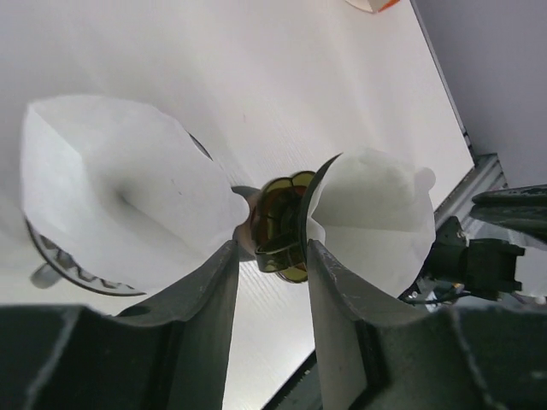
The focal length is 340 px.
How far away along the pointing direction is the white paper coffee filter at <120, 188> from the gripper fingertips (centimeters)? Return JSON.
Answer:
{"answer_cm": 8.3}
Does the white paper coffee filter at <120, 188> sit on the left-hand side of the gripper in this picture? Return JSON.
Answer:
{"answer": true}
